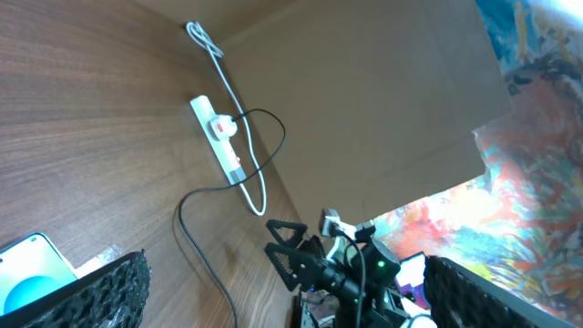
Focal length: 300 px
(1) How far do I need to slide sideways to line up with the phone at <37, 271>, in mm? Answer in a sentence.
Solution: The left/right displacement of the phone at <37, 271> relative to the tool tip is 194 millimetres to the left.
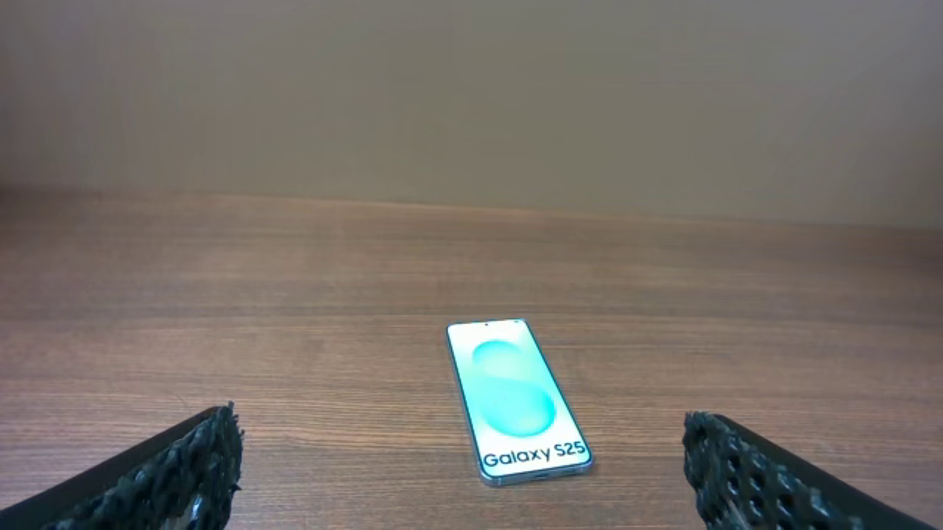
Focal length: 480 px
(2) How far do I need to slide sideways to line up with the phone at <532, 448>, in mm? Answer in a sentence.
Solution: The left/right displacement of the phone at <532, 448> relative to the tool tip is 37 millimetres to the right.
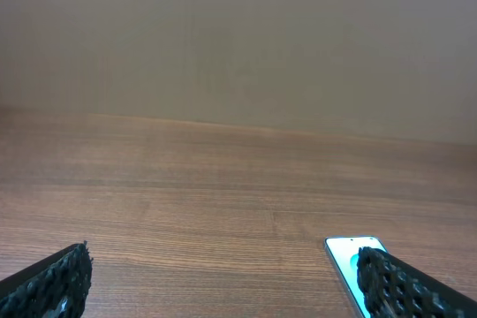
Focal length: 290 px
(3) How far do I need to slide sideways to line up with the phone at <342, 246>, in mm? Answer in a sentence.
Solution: The left/right displacement of the phone at <342, 246> relative to the tool tip is 129 millimetres to the right.
